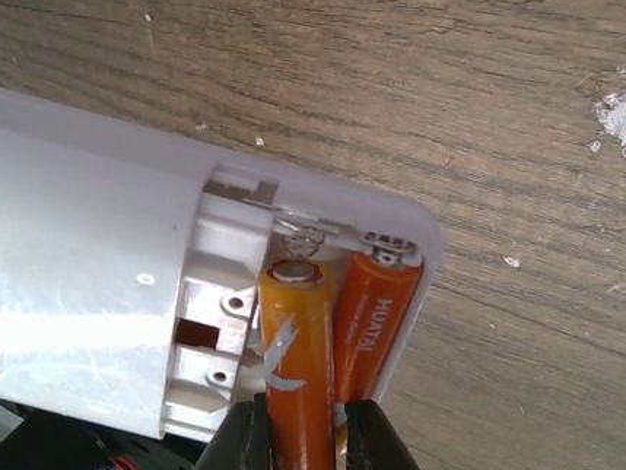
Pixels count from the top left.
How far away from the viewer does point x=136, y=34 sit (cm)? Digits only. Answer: 21.2
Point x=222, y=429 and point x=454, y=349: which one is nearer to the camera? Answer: point x=222, y=429
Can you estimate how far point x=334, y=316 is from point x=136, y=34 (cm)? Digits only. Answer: 16.8
